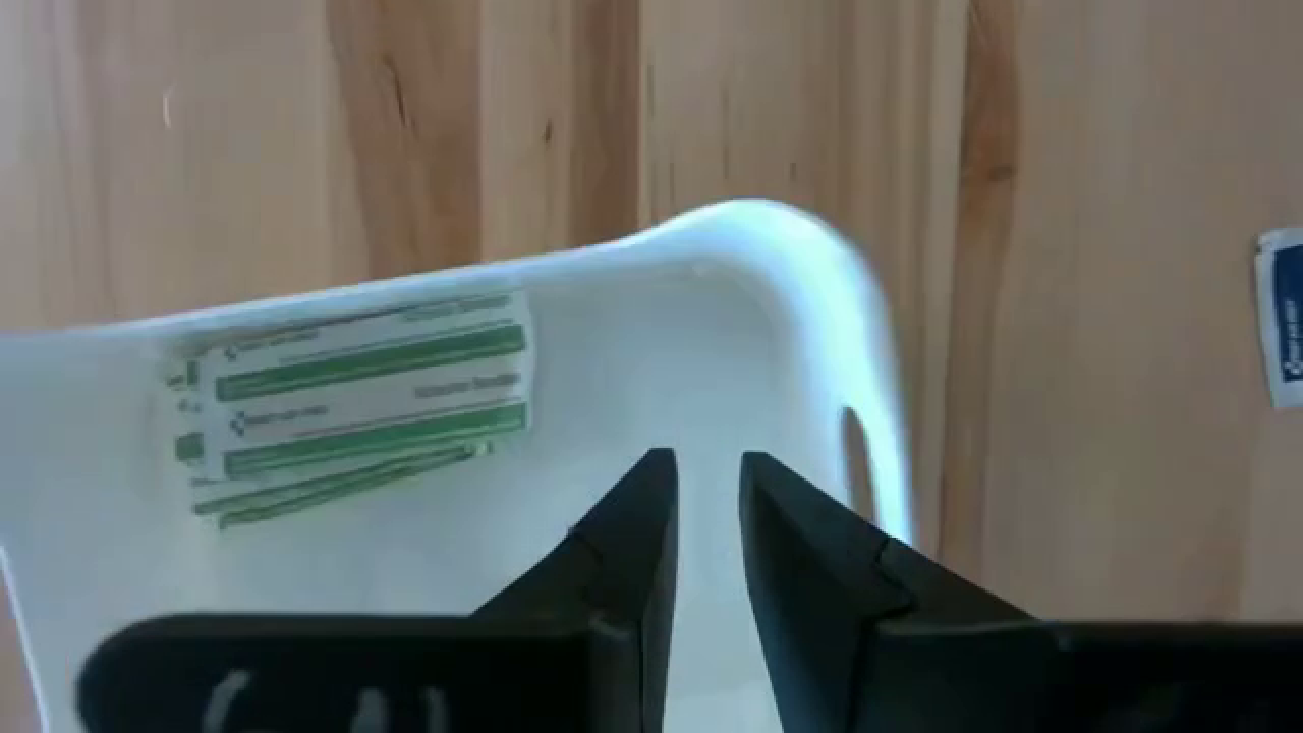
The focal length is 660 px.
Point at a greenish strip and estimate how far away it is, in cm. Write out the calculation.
Pixel: (495, 343)
Endpoints: (216, 391), (524, 336)
Span in the image = √((524 - 216)² + (391 - 336)²) = 313 px
Actual span ≈ 8.7 cm
Depth = focal length × actual span / span in the image = 660 × 8.7 / 313 = 18.3 cm
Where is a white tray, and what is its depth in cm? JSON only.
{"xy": [713, 324], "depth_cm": 18.5}
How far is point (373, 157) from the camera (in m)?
0.184
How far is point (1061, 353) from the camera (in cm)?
18.4
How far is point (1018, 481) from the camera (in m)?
0.188
